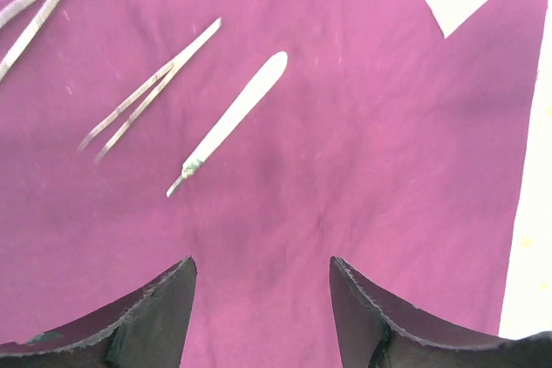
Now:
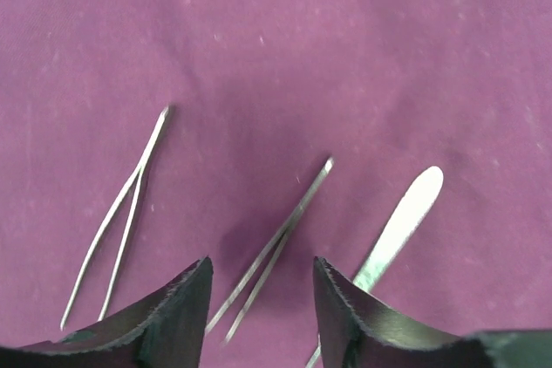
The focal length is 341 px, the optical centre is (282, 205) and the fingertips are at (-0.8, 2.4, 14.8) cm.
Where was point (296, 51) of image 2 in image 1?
out of view
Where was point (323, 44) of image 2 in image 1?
out of view
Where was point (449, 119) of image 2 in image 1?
[295, 22]
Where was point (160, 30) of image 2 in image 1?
out of view
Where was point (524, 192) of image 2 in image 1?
[329, 85]
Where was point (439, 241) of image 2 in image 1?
[278, 106]
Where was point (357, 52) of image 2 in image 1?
out of view
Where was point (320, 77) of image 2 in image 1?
out of view
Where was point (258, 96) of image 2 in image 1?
out of view
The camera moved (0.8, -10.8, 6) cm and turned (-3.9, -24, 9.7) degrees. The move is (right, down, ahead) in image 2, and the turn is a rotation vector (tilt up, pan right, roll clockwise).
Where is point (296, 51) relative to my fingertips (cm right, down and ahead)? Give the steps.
Same point in image 1: out of view, so can't triangulate
Estimated depth ≈ 13.3 cm
Right of the camera = (x - centre x) * depth / focal length = (296 - 282) * 13.3 / 341 = 0.5 cm
Down from the camera = (y - centre y) * depth / focal length = (51 - 205) * 13.3 / 341 = -6.0 cm
From the fingertips = (right, down, depth) - fingertips = (0.5, -6.0, 13.3) - (-0.8, 2.4, 14.8) = (1.3, -8.4, -1.5) cm
Between the fingers? no
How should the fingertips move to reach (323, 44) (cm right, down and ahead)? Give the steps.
Same point in image 1: out of view, so can't triangulate
Estimated depth ≈ 13.2 cm
Right of the camera = (x - centre x) * depth / focal length = (323 - 282) * 13.2 / 341 = 1.6 cm
Down from the camera = (y - centre y) * depth / focal length = (44 - 205) * 13.2 / 341 = -6.2 cm
From the fingertips = (right, down, depth) - fingertips = (1.6, -6.2, 13.2) - (-0.8, 2.4, 14.8) = (2.4, -8.6, -1.6) cm
Between the fingers? no
